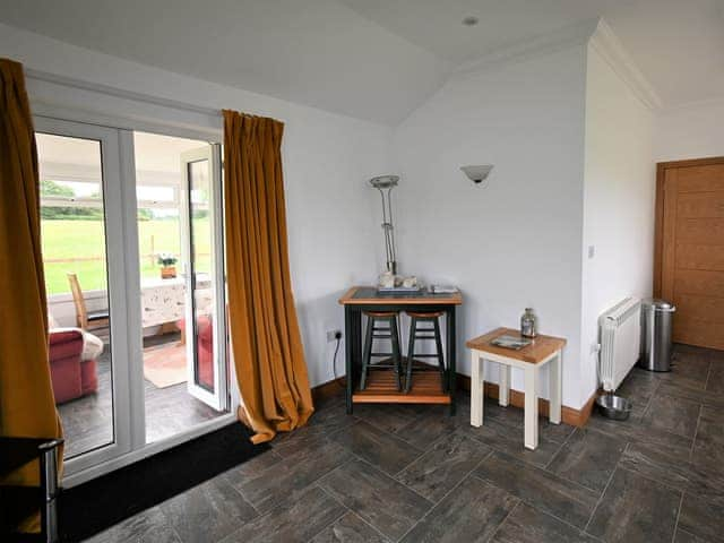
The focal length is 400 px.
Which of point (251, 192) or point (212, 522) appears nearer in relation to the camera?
point (212, 522)

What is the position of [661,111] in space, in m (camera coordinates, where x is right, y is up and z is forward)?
(3.27, 1.75, 4.41)

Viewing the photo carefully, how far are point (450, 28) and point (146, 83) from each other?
1900 millimetres

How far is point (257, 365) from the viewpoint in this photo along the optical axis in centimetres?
280

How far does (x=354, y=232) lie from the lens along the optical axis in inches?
142

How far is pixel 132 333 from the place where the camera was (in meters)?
2.43

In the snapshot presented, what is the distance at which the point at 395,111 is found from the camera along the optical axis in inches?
141

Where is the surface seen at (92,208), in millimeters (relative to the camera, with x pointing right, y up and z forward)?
(-1527, 355, 2283)

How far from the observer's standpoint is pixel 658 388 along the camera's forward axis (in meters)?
3.47

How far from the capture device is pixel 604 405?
9.77 feet

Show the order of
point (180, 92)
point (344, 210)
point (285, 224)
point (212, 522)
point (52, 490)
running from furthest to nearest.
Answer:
point (344, 210)
point (285, 224)
point (180, 92)
point (212, 522)
point (52, 490)

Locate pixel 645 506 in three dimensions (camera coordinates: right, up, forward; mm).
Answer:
(1423, -1178, 2025)

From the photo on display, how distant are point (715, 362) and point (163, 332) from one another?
597 centimetres

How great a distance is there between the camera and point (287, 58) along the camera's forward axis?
259cm

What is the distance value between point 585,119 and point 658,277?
3.00 m

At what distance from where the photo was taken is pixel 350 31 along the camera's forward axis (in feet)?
8.35

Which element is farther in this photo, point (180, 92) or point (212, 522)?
point (180, 92)

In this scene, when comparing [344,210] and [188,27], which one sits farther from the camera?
[344,210]

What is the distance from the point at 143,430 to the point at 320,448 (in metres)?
1.11

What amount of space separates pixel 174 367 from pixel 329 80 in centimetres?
300

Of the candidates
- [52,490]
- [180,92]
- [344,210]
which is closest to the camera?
[52,490]

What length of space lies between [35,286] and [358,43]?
7.60ft

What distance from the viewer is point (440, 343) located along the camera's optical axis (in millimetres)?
3188
